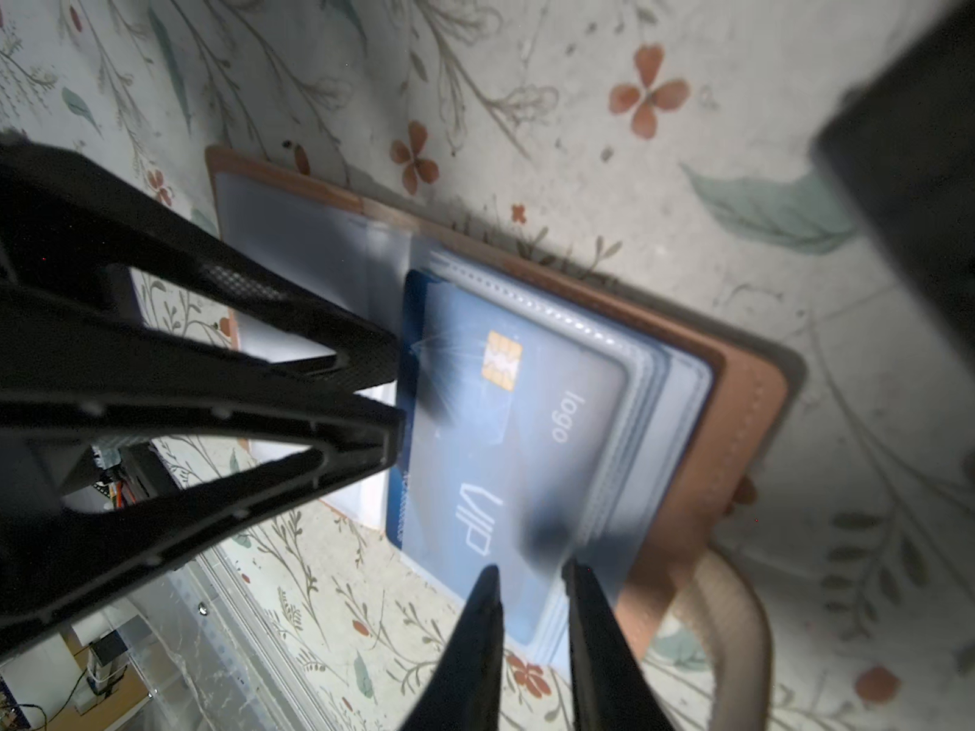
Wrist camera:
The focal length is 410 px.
Across and up/down, how far is the blue card at column 479, row 444 from where the TCP is pointing? Answer in inches. No need to be exact.
Left by 1 inch, then up by 1 inch

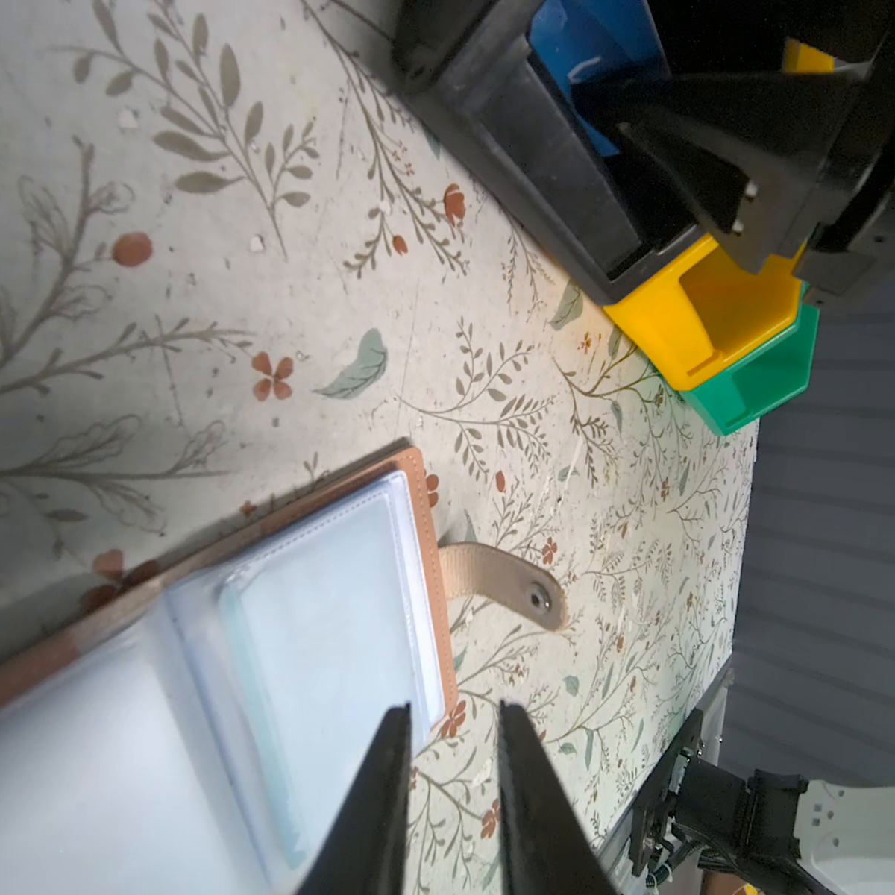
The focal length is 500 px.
Across and up/down, how far is the yellow bin at column 665, row 327 from where the TCP is pointing? Answer in inches. No need to be exact.
Right by 4 inches, then up by 1 inch

